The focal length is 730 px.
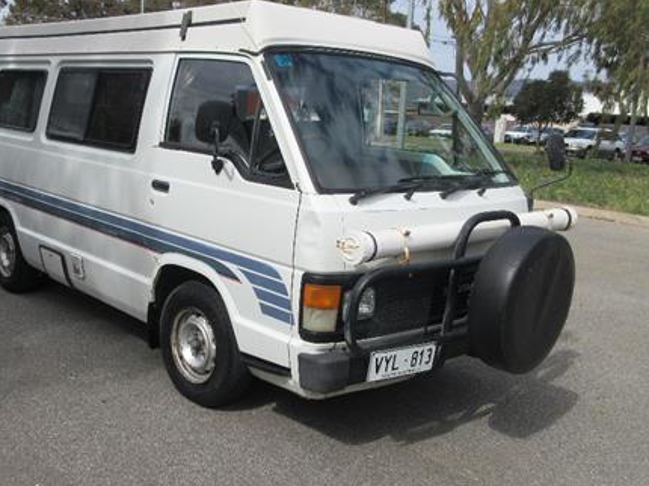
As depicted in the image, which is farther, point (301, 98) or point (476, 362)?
point (476, 362)

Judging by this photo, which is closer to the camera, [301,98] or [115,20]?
[301,98]

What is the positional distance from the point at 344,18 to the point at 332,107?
0.67 metres

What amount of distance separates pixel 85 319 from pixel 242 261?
2.47 metres

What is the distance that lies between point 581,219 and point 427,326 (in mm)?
10560

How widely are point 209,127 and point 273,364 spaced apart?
132cm

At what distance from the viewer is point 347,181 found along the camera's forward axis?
3.72m

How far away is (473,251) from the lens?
3.96 metres

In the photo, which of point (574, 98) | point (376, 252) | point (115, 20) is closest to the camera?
point (376, 252)

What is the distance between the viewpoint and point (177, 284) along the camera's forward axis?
4.40 m

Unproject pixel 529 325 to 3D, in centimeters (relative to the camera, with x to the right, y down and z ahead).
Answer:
(102, 41, 374)

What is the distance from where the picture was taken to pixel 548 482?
3.73m

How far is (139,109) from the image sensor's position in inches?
180

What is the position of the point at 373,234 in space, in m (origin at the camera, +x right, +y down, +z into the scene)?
(0.22, -0.04, 3.38)

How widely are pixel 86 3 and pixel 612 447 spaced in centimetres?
6298

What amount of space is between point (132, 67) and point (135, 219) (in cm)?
103

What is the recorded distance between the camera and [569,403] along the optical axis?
15.6 ft

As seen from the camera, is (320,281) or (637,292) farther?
(637,292)

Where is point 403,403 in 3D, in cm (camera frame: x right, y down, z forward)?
(48, 98, 452)

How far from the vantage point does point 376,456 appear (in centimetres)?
383

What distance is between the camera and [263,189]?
3696mm

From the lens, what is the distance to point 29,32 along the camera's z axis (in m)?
5.98

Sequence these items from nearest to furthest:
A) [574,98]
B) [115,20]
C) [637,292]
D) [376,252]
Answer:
[376,252] < [115,20] < [637,292] < [574,98]
